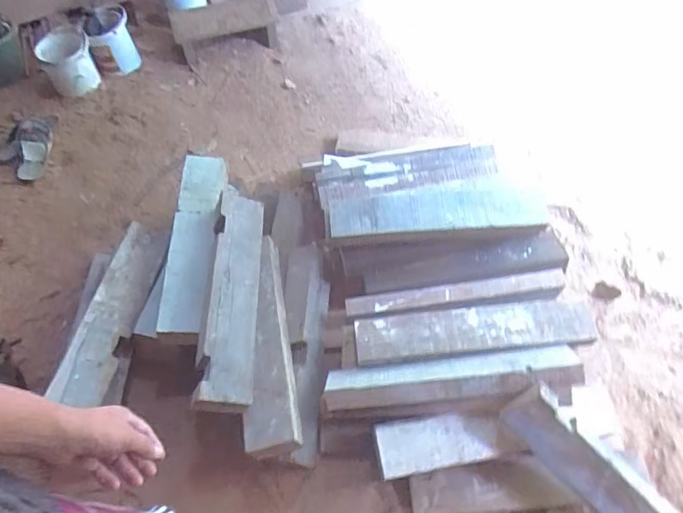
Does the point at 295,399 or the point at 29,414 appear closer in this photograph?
the point at 29,414

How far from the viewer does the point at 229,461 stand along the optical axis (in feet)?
3.951

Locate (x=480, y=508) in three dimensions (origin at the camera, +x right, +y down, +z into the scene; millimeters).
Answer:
(303, 547, 1103)

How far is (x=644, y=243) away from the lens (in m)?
1.455

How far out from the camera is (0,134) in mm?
1705

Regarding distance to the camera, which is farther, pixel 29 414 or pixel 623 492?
pixel 623 492

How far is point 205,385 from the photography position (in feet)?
3.409

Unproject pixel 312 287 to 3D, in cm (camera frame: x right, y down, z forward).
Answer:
(-7.7, 8.1, 132.7)

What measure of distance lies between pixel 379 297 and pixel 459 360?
25.4 centimetres

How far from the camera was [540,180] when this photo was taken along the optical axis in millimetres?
1627

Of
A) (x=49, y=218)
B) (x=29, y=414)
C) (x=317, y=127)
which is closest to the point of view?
(x=29, y=414)

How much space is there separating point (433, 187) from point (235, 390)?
781 mm

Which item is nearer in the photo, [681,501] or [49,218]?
[681,501]

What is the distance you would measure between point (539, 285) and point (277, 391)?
67.7 cm

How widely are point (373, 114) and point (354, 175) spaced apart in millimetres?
523

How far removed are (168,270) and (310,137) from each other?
32.87 inches

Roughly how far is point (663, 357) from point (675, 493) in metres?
0.335

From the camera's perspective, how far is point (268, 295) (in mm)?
1228

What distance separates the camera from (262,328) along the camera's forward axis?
3.921 ft

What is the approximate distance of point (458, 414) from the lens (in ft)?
3.646

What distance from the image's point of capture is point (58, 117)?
174.4cm

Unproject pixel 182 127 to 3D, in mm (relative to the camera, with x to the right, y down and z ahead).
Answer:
(-538, -435, 1710)

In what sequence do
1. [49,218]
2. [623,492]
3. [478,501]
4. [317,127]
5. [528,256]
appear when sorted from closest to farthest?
1. [623,492]
2. [478,501]
3. [528,256]
4. [49,218]
5. [317,127]
